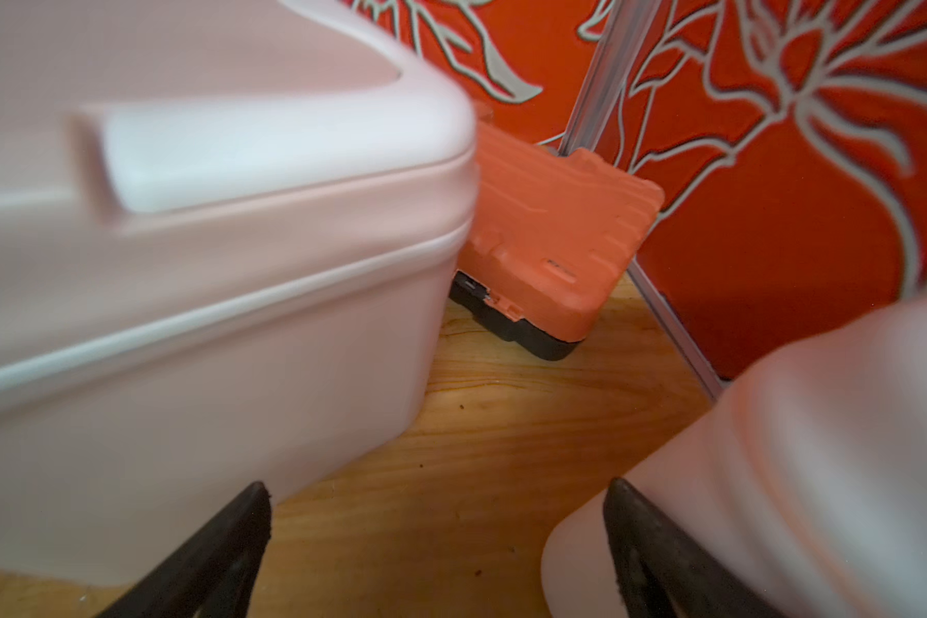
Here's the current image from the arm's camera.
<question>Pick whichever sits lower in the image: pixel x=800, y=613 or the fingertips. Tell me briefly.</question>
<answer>Pixel x=800, y=613 is lower in the image.</answer>
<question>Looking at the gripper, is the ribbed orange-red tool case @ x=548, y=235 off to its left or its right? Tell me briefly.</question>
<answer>Right, judging by the image.</answer>
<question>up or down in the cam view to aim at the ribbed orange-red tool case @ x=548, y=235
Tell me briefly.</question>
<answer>Move the hand up.</answer>
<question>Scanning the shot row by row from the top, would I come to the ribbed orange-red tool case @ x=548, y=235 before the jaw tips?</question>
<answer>Yes.</answer>
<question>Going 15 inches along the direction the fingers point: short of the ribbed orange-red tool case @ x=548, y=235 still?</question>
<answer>No.</answer>
